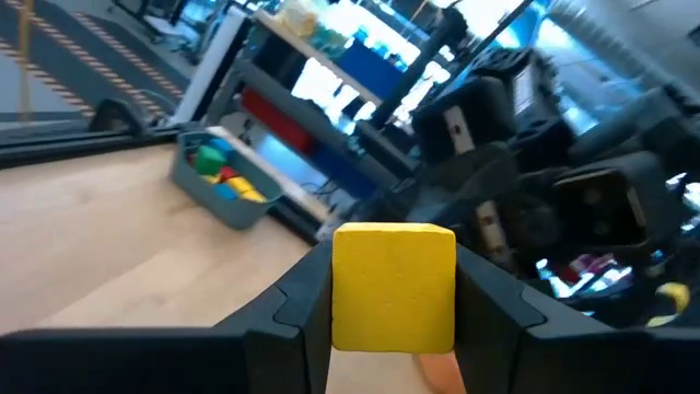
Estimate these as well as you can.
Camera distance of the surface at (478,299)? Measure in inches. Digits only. 2.9
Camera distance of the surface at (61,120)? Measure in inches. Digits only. 71.2
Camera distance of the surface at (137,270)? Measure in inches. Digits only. 13.6
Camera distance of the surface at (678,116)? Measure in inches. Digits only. 8.4
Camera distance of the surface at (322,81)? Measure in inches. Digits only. 90.5
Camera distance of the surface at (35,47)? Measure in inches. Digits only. 86.9
